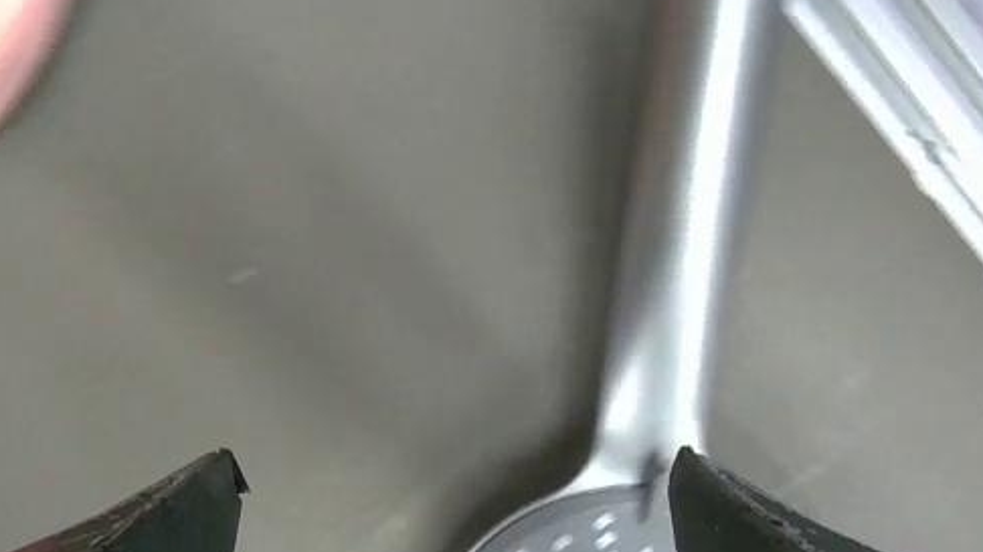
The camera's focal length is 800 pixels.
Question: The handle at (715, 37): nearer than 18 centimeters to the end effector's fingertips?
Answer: Yes.

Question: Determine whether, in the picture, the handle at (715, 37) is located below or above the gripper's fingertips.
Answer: Above.

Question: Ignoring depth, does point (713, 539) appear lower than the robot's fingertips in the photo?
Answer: Yes.

